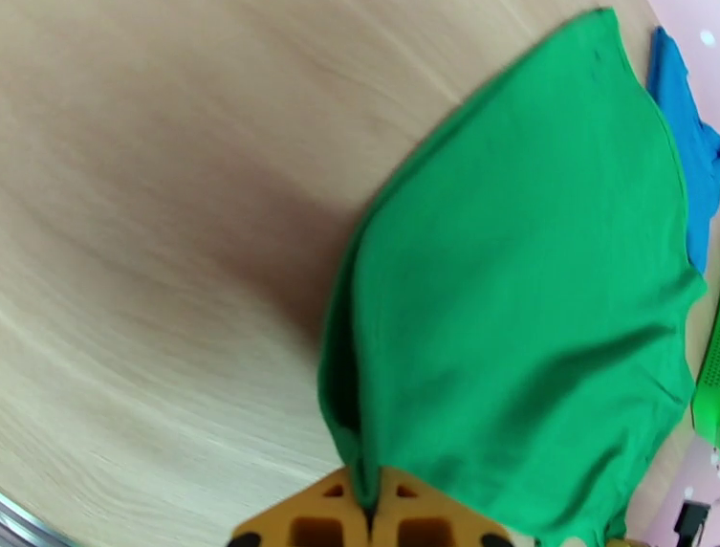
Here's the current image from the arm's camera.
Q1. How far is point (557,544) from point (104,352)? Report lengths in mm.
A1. 387 mm

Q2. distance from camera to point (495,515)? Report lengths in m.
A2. 0.217 m

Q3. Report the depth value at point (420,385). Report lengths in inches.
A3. 7.0 in

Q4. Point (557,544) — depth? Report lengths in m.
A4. 0.270 m

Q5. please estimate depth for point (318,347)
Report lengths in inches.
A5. 6.1 in

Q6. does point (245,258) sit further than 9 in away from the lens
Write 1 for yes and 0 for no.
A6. 0

